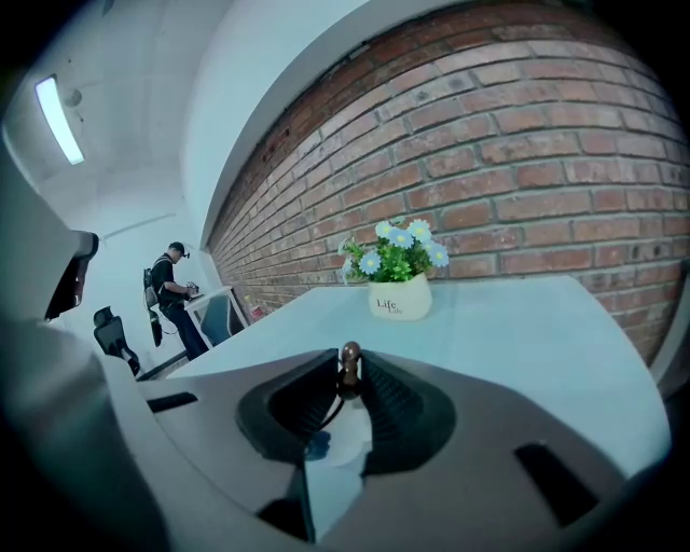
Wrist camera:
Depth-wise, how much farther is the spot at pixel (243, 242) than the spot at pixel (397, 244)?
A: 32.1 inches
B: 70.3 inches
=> A
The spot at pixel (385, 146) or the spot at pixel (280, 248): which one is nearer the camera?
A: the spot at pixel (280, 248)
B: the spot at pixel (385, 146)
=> B
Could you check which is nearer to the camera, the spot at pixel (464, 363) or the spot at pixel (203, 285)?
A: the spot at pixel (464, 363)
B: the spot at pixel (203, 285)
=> A
